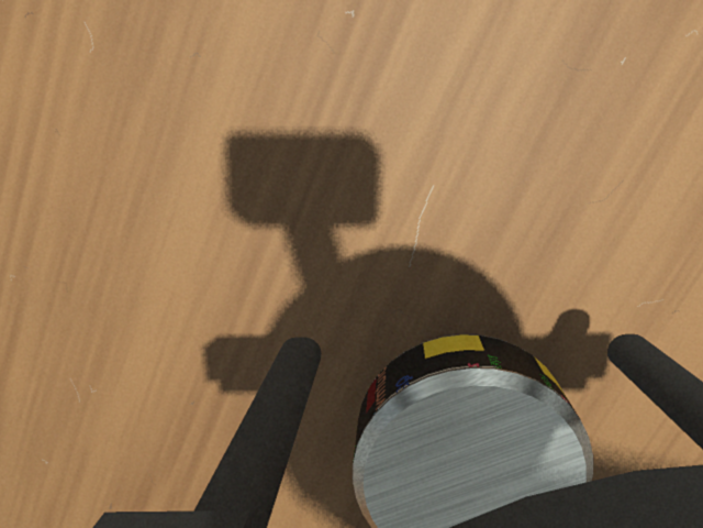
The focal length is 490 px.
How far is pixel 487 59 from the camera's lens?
0.523 feet

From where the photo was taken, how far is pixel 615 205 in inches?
6.66

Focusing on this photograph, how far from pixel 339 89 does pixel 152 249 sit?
9.1 centimetres

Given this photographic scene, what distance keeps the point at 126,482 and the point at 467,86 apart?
21.3 cm

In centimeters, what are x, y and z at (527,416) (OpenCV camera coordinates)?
(5.8, 5.0, 15.7)

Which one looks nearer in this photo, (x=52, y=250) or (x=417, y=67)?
(x=417, y=67)

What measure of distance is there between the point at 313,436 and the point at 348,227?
0.09m

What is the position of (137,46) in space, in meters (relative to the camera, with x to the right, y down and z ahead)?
(-0.070, -0.072, 0.168)

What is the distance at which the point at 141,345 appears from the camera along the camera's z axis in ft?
0.66

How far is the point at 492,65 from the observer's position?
16.0cm

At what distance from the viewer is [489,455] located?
0.531ft

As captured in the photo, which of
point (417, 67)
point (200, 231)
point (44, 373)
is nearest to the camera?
point (417, 67)

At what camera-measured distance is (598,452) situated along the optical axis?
19.8cm

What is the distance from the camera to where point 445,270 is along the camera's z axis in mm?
181

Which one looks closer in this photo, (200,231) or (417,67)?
(417,67)

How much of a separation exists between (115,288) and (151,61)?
84 millimetres

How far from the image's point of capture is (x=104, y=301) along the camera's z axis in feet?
0.64
